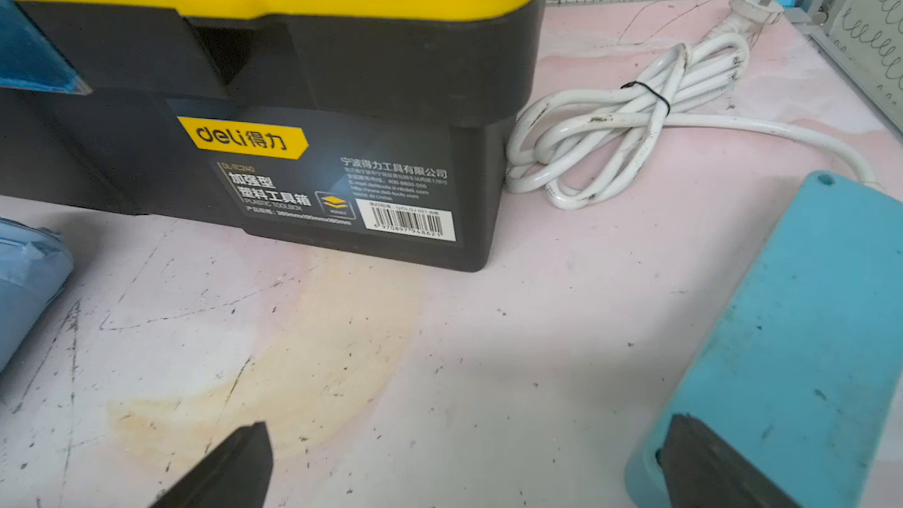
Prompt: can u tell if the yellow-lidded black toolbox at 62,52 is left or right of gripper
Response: left

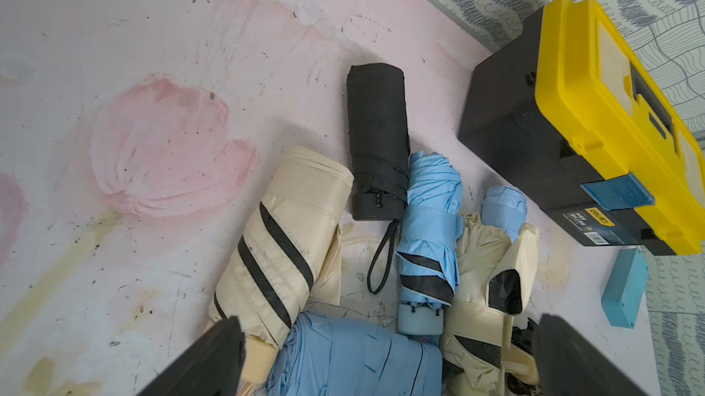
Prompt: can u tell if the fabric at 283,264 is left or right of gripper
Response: left

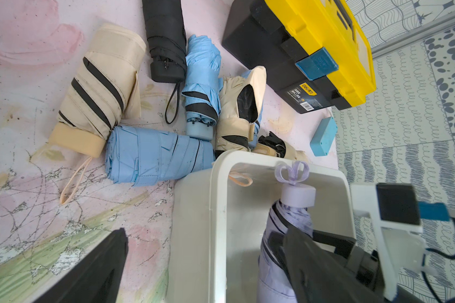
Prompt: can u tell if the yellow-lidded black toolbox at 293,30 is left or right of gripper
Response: right

